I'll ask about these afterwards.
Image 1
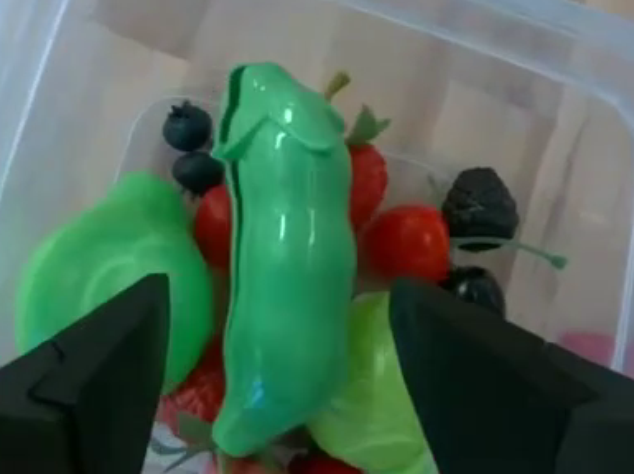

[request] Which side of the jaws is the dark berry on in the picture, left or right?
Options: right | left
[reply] left
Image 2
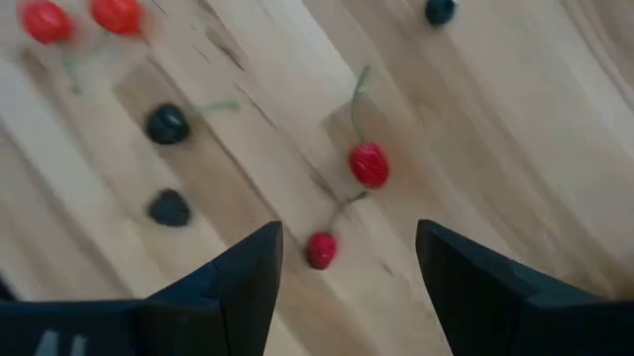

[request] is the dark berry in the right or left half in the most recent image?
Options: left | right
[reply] left
